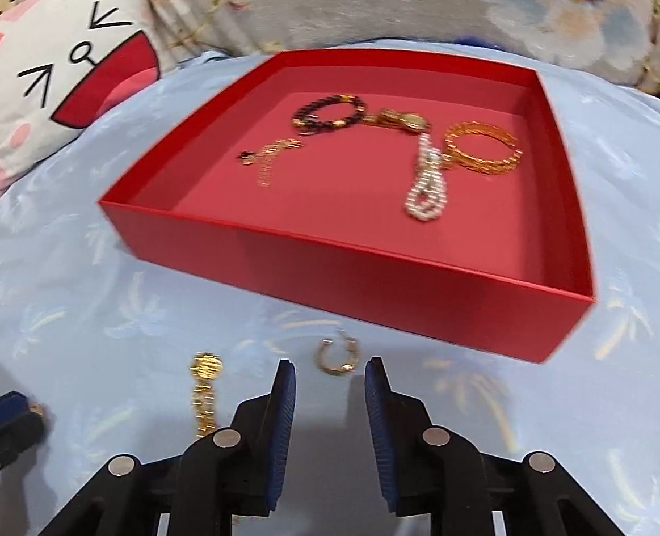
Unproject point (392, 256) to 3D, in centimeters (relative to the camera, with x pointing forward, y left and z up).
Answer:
(11.3, -2.0, 0.4)

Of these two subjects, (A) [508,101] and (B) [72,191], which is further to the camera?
(B) [72,191]

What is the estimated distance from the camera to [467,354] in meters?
0.139

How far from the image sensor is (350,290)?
137 mm

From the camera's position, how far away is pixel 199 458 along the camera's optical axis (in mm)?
66

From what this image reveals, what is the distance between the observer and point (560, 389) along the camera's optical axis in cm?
12.0

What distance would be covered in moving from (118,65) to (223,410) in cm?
51.3

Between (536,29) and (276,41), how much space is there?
1.189 feet

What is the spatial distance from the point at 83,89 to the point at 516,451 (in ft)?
1.952

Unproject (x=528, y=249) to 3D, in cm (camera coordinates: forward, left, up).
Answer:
(17.0, -10.8, 1.1)

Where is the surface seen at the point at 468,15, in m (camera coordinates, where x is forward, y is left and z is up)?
(0.322, -0.167, 0.311)

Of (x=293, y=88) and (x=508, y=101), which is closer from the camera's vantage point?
(x=508, y=101)

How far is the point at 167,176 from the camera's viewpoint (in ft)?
0.692

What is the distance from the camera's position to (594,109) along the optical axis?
23.6 centimetres

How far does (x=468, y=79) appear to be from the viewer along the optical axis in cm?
25.6

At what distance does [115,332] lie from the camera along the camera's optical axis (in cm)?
16.6

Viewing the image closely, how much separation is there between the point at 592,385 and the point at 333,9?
492mm

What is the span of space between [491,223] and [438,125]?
114mm

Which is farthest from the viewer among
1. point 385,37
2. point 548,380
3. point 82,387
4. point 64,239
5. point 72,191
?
point 385,37

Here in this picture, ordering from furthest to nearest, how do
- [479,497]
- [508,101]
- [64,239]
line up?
1. [508,101]
2. [64,239]
3. [479,497]

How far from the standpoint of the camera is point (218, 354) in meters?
0.152

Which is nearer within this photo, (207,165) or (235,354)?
(235,354)

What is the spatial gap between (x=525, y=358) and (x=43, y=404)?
0.249 m
